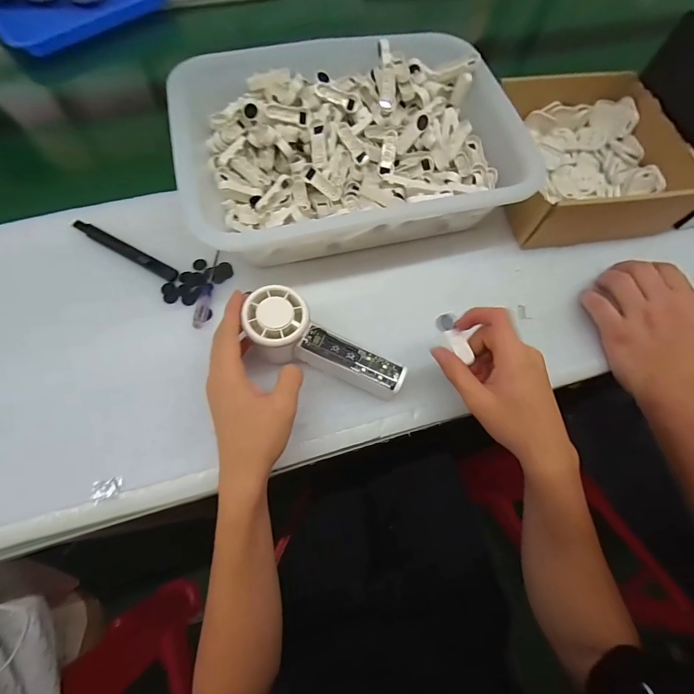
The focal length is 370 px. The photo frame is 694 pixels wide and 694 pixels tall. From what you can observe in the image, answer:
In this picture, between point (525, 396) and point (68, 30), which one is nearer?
point (525, 396)

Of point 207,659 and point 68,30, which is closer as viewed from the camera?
point 207,659

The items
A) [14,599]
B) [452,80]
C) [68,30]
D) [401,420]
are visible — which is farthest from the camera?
[68,30]

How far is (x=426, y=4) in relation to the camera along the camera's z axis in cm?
70.0

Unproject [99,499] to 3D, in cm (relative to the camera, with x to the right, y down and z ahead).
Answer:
(-20.5, 12.7, 30.4)

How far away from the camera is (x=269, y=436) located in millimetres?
283

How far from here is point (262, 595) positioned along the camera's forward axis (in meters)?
0.30

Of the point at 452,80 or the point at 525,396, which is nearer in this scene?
the point at 525,396

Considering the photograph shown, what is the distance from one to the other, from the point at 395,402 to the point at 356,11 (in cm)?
73.9

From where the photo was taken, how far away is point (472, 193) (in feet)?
1.24

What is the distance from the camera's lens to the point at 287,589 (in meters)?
0.39

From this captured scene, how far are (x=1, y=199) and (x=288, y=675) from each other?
2166 mm

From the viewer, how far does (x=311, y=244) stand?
15.02 inches

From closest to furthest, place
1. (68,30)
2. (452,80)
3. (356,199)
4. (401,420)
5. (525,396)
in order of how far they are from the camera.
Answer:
(525,396)
(401,420)
(356,199)
(452,80)
(68,30)

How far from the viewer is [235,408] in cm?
28.1

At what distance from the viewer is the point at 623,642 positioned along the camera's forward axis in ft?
0.98

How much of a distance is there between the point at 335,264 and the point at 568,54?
0.92m

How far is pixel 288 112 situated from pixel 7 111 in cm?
221.9

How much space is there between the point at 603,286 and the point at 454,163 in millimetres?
211

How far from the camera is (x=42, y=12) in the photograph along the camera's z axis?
0.55 metres

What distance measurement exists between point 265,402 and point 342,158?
0.953ft

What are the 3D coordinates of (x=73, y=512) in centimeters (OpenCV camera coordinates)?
(-22.0, 13.3, 29.5)

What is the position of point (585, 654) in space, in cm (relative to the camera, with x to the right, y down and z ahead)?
(20.0, 25.8, 30.7)
